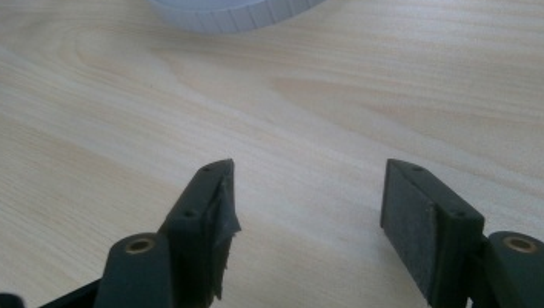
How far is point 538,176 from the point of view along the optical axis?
11.5cm

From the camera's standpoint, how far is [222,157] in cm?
16.2

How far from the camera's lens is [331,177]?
140 millimetres

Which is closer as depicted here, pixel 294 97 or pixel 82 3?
pixel 294 97

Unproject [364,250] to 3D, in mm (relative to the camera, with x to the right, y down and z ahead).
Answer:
(35, 36, 123)

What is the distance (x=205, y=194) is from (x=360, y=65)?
11.2 cm

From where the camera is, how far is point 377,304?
11.4 cm

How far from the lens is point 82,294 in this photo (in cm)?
6.2

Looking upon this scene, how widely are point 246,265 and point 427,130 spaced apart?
3.63 inches

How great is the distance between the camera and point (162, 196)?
0.537 feet

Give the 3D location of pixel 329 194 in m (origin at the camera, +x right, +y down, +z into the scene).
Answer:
(0.024, 0.017, 0.137)

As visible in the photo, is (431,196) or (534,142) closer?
(431,196)

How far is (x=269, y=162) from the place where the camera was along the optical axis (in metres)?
0.15

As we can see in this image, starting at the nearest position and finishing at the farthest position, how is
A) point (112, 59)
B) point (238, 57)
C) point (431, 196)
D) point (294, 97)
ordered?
point (431, 196) < point (294, 97) < point (238, 57) < point (112, 59)

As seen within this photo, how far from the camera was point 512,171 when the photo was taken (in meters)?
0.12

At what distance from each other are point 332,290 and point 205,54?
147 mm

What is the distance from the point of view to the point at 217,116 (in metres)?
0.17

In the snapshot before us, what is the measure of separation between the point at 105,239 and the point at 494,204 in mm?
168

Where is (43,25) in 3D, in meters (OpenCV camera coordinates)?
(-0.186, -0.105, 0.277)

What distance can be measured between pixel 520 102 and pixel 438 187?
0.260 ft

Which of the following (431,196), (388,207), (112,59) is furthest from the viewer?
(112,59)

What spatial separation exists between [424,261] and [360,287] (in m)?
0.05

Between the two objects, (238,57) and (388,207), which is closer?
(388,207)
